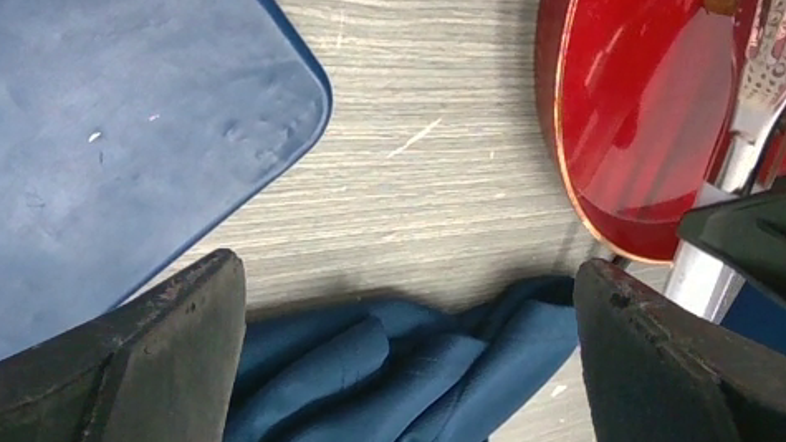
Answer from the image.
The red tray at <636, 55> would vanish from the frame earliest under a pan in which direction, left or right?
left
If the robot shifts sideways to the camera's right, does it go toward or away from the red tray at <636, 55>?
toward
